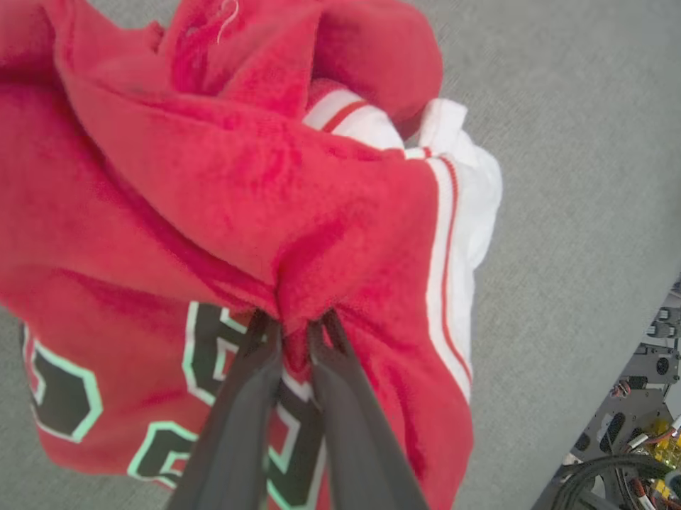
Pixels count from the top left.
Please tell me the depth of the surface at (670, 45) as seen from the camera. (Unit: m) 0.273 meters
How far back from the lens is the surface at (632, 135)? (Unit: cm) 25.2 centimeters
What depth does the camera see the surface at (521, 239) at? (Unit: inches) 8.5 inches
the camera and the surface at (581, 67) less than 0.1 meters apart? no
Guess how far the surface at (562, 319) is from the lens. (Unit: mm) 229 millimeters
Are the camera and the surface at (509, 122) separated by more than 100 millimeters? yes
